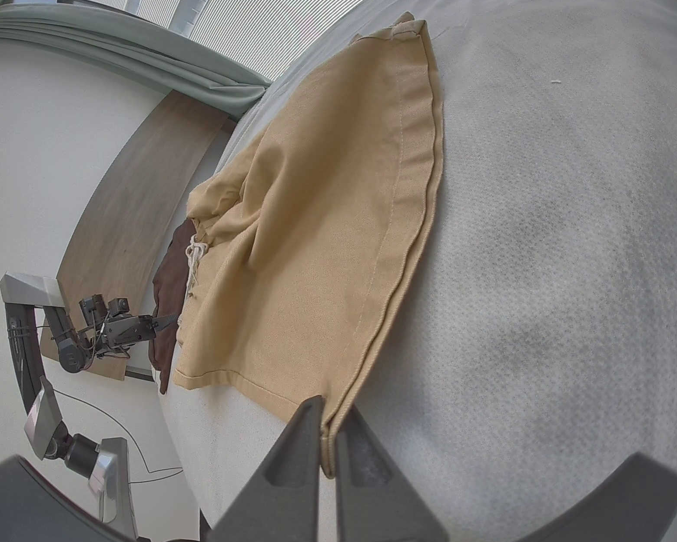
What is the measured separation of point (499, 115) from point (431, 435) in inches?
4.96

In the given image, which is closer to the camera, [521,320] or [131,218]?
[521,320]

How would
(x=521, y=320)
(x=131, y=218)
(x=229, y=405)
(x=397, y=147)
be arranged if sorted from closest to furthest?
(x=521, y=320) → (x=397, y=147) → (x=229, y=405) → (x=131, y=218)

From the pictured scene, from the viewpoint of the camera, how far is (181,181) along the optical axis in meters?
0.91

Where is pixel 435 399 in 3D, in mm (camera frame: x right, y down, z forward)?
(33, 42, 65)

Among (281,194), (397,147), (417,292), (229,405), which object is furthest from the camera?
(229,405)

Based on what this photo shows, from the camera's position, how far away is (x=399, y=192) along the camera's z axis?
100mm

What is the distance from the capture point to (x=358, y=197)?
0.389ft

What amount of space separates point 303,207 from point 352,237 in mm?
42

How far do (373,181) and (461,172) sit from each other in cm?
4.6

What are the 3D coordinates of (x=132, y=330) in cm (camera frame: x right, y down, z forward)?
(-36.0, 10.1, 29.4)

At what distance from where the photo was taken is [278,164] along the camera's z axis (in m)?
0.13

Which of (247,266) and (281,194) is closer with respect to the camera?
(281,194)

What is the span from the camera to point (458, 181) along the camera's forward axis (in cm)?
8.2

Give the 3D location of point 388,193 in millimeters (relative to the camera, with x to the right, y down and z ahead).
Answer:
(24, -37, 105)

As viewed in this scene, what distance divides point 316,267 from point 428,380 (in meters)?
0.08

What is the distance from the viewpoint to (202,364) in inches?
5.84

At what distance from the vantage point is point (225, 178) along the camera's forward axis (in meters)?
0.22

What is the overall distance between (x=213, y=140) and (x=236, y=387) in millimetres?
1357

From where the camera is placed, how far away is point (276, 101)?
0.50 m

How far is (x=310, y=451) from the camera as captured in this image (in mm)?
55

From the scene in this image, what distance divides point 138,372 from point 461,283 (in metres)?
1.12

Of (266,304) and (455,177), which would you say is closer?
(455,177)
